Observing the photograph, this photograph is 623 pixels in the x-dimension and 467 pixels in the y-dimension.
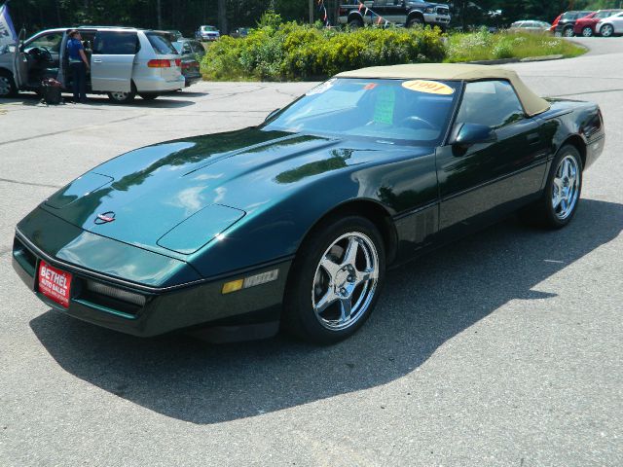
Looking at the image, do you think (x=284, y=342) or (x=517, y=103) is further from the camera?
(x=517, y=103)

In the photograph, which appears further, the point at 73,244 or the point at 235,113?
the point at 235,113

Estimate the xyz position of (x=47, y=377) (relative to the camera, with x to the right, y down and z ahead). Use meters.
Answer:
(-1.23, 0.67, 3.00)

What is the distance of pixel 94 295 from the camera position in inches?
114

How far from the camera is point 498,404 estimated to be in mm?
2816

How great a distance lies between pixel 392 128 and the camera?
4.08m

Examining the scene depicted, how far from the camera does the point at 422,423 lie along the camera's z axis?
268 centimetres

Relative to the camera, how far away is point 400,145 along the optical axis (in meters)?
3.90

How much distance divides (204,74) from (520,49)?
452 inches

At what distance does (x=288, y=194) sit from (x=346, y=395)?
3.20 feet

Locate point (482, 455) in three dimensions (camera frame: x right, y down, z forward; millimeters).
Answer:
(653, 850, 2471)

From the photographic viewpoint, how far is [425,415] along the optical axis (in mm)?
2730

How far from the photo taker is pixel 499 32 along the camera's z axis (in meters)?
28.3

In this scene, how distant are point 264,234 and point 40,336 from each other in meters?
1.40

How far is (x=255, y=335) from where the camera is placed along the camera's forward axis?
299 centimetres

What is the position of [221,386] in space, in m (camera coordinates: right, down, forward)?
(-0.41, 0.70, 2.95)

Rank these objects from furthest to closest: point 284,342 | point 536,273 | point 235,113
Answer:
point 235,113
point 536,273
point 284,342

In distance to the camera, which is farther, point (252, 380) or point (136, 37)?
point (136, 37)

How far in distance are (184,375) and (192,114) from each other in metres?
10.1

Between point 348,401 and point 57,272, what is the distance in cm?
147

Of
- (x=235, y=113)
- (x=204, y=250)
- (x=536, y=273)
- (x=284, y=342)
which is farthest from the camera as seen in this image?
(x=235, y=113)

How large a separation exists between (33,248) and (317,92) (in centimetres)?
237

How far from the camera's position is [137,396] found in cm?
286
